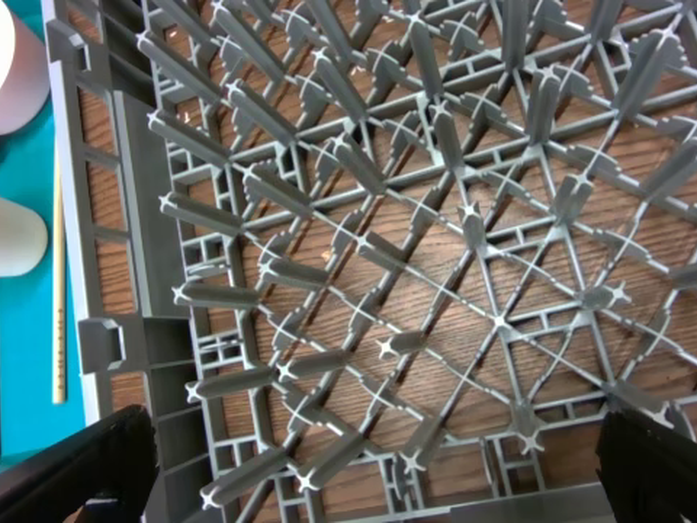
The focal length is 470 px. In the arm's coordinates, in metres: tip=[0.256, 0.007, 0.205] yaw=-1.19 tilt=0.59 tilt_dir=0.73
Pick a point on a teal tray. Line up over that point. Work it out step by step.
Teal tray: pixel (38, 422)
Spot straight below the gripper: (453, 355)
Offset right in the picture: about -0.327 m
Offset up in the picture: about -0.062 m
Picture right, in the arm's axes = (cos(yaw), sin(yaw)) = (cos(-1.19), sin(-1.19)) = (0.372, -0.928)
Picture up, in the arm's axes = (-sin(yaw), cos(yaw)) = (0.928, 0.372)
Move = offset right * picture right + offset up * picture up = -0.327 * (0.372, -0.928) + (-0.062) * (0.928, 0.372) = (-0.179, 0.280) m
New position = tip + move = (0.256, 0.007) + (-0.179, 0.280) = (0.077, 0.287) m
Distance to move = sqrt((-0.179)^2 + 0.280^2) = 0.332 m
Lined up already (within 0.02 m)? 0.332 >= 0.02, so no
